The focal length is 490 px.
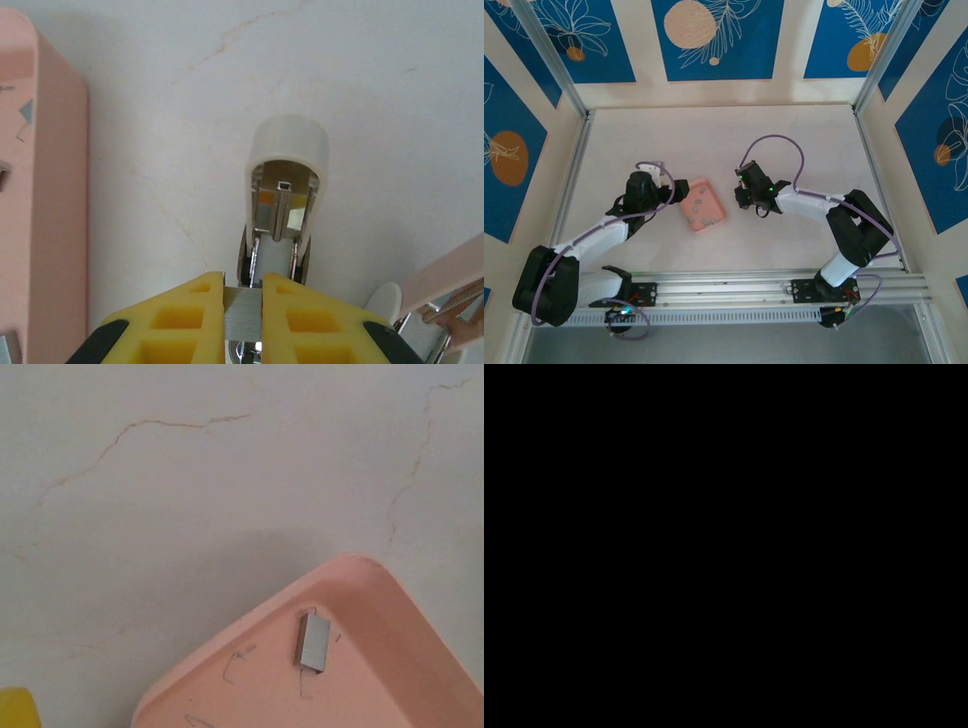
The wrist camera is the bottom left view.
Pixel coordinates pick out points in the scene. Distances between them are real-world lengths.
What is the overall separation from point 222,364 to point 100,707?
20.2cm

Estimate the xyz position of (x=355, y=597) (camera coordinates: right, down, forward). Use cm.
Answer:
(5.3, 2.4, 22.6)

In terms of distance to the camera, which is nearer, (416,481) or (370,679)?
(370,679)

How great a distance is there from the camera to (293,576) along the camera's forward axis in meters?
0.243

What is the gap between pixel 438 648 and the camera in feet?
0.678

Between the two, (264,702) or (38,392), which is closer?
(264,702)

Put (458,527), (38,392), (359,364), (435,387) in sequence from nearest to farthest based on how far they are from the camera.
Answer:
(38,392)
(458,527)
(359,364)
(435,387)

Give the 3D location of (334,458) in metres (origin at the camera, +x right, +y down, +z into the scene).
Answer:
(0.056, -0.053, 0.292)

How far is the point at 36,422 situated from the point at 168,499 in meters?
0.070

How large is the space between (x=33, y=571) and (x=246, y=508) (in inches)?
4.13

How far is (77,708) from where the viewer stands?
0.182 metres

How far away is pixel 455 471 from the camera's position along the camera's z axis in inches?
13.12

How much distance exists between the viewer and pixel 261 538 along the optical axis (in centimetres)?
24.5

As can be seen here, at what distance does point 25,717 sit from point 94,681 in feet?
0.325

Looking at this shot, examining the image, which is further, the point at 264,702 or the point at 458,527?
the point at 458,527

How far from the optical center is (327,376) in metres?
0.323

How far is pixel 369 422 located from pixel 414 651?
0.540 ft

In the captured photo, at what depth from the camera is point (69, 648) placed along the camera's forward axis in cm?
19.0

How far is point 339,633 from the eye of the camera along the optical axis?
0.238 metres

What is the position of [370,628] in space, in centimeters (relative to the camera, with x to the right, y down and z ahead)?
(6.0, 3.9, 22.9)

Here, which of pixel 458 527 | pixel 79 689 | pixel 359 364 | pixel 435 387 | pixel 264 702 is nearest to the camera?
pixel 79 689

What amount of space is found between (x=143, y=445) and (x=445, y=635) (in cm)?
19.0

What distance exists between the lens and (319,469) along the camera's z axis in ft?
0.928
